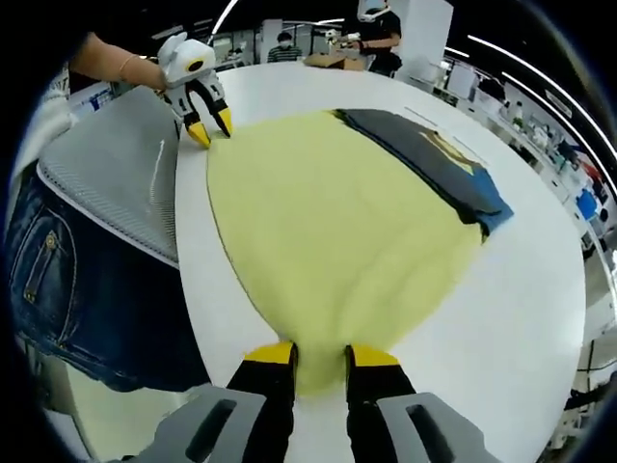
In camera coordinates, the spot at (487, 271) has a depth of 16.1 cm.
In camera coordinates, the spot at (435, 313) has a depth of 13.6 cm.
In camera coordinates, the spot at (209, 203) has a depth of 18.2 cm.
